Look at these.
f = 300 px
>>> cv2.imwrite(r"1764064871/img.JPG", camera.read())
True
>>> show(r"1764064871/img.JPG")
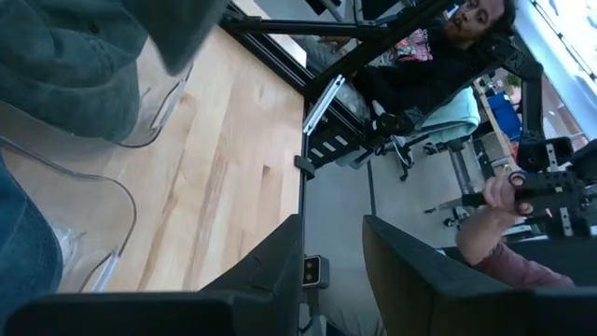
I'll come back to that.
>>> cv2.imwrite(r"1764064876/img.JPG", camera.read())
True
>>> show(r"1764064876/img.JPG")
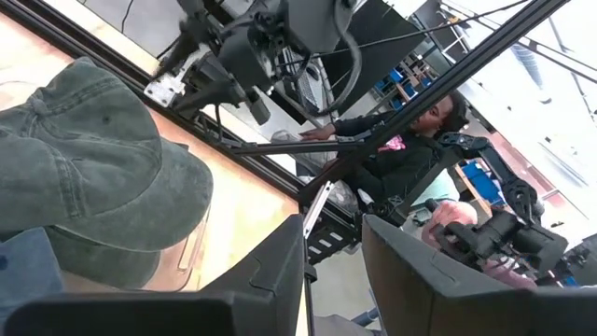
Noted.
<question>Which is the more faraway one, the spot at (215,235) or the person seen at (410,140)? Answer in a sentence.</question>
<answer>Given the spot at (215,235) and the person seen at (410,140), the farther one from the lens is the person seen at (410,140).</answer>
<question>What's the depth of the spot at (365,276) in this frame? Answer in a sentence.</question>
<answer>The distance between the lens and the spot at (365,276) is 2533 mm.</answer>
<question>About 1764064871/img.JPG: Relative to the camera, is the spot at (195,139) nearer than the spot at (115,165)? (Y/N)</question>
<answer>N</answer>
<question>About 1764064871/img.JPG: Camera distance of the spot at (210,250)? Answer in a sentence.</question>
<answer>Along the camera's viewing axis, the spot at (210,250) is 392 mm out.</answer>
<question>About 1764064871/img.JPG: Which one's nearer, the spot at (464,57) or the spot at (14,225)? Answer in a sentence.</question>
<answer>The spot at (464,57) and the spot at (14,225) differ in depth, and the closer of them is the spot at (14,225).</answer>
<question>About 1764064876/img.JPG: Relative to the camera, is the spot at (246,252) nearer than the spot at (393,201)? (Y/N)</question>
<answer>Y</answer>
